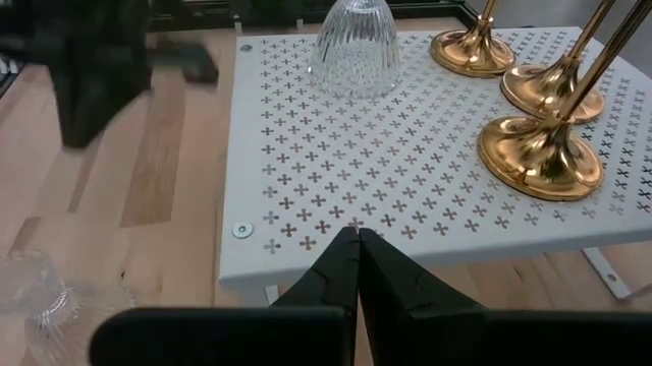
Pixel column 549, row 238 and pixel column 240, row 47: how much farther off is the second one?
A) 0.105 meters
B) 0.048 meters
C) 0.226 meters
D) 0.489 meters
A
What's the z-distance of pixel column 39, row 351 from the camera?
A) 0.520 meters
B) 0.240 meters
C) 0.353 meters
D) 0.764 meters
B
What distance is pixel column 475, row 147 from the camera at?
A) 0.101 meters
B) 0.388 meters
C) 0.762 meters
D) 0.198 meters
D
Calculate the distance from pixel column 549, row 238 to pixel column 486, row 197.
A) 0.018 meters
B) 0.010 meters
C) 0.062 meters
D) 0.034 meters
D
